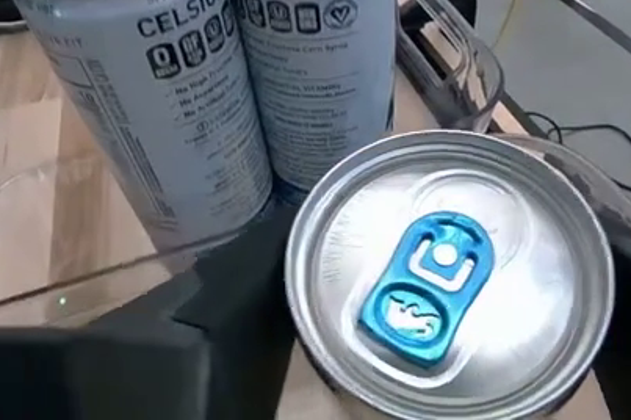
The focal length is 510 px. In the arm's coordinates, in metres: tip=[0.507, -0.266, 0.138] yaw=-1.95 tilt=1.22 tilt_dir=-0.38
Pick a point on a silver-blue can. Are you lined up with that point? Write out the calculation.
Silver-blue can: at (447, 278)
Where the gripper would land if lowered straight down: (429, 227)
Error right in the image ≈ 0.001 m
Error up in the image ≈ -0.023 m
Image right, in the arm's axes = (cos(yaw), sin(yaw)) = (cos(-1.95), sin(-1.95)) = (-0.370, -0.929)
Image up, in the arm's axes = (-sin(yaw), cos(yaw)) = (0.929, -0.370)
Move = error right × image right + error up × image up = 0.001 × (-0.370, -0.929) + (-0.023) × (0.929, -0.370) = (-0.022, 0.008) m
Goal = tip + move = (0.507, -0.266) + (-0.022, 0.008) = (0.485, -0.258) m
Distance to move = √((-0.022)² + 0.008²) = 0.023 m
Lined up (within 0.02 m)? 0.023 ≥ 0.02, so no
